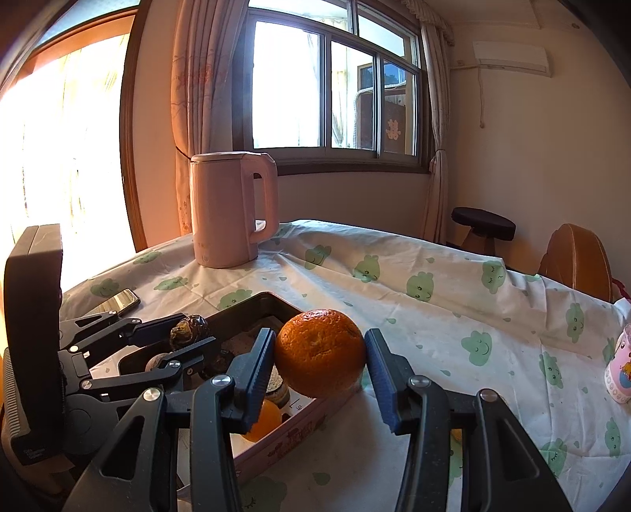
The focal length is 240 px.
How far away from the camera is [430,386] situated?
68 mm

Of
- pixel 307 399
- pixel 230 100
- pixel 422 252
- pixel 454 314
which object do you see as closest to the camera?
pixel 307 399

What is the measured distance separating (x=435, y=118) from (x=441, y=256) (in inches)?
81.58

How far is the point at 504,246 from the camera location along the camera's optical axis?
1830mm

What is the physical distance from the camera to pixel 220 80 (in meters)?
0.729

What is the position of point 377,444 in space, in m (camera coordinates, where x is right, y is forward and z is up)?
(0.048, 0.157, -0.142)

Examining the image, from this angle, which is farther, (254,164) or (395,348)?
(254,164)

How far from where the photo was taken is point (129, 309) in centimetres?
30.2

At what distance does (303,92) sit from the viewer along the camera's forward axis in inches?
46.07

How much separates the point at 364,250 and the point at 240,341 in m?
0.248

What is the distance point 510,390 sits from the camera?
0.175m

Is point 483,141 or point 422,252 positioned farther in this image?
point 483,141

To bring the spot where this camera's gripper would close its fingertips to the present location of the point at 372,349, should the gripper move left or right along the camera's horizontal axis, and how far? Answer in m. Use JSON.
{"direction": "right", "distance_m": 0.022}

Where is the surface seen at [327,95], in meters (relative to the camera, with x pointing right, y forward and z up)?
(0.056, 1.218, 1.092)

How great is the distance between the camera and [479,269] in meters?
0.319

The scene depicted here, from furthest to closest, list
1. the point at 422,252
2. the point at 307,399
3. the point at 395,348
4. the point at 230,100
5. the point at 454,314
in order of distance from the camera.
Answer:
the point at 230,100
the point at 422,252
the point at 454,314
the point at 395,348
the point at 307,399

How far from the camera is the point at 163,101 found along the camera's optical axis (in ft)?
2.234

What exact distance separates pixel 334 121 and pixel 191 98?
0.969 m

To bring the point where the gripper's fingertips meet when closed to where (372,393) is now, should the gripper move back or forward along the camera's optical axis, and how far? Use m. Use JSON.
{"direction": "forward", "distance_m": 0.076}

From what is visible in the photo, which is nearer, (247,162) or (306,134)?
(247,162)

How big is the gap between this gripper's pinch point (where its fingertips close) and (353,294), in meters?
0.228

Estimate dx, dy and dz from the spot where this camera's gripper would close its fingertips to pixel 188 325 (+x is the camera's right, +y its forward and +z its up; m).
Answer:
(-0.100, 0.033, -0.005)

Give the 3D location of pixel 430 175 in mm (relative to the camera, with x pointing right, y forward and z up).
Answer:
(1071, 2014, 914)

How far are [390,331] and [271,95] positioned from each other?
1359mm

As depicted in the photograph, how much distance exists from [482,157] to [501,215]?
589mm

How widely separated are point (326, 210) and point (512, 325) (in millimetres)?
1324

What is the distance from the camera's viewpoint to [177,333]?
15.6 centimetres
